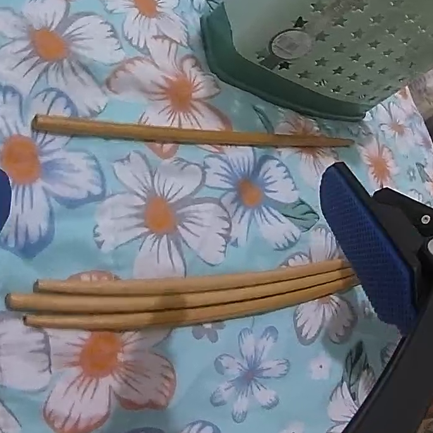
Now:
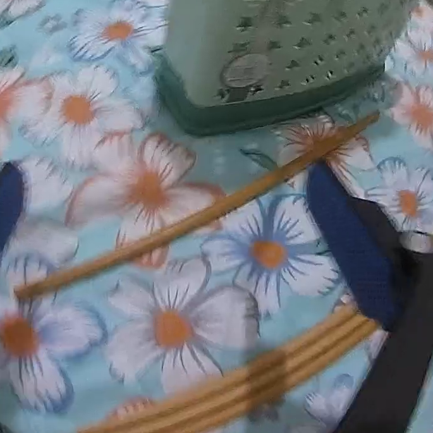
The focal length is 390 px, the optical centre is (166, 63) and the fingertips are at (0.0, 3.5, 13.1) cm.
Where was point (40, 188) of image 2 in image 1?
[95, 43]
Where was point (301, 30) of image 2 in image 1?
[345, 37]
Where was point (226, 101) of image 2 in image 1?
[259, 62]
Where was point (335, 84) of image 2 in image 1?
[332, 101]
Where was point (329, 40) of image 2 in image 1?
[354, 59]
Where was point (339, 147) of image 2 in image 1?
[319, 147]
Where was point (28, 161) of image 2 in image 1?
[93, 17]
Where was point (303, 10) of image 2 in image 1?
[356, 22]
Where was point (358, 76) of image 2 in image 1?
[348, 107]
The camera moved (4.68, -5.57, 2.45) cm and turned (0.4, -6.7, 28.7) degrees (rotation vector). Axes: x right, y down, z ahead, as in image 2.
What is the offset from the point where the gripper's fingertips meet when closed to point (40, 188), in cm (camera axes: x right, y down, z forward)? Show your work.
Same point in image 1: (95, 43)
Lens distortion: too large to triangulate
Depth ≈ 17.2 cm
Right of the camera ≈ -6.0 cm
Down from the camera ≈ 6.0 cm
Offset = (right, down, depth) - fingertips = (-6.0, 6.0, 17.2) - (0.0, 3.5, 13.1) = (-6.0, 2.5, 4.1) cm
Is that point where the fingertips would close? no
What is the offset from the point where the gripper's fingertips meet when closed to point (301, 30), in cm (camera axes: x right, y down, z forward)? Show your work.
Same point in image 1: (345, 37)
Lens distortion: too large to triangulate
Depth ≈ 18.4 cm
Right of the camera ≈ 6.7 cm
Down from the camera ≈ -1.6 cm
Offset = (right, down, depth) - fingertips = (6.7, -1.6, 18.4) - (0.0, 3.5, 13.1) = (6.7, -5.1, 5.3) cm
Is that point where the fingertips would close? no
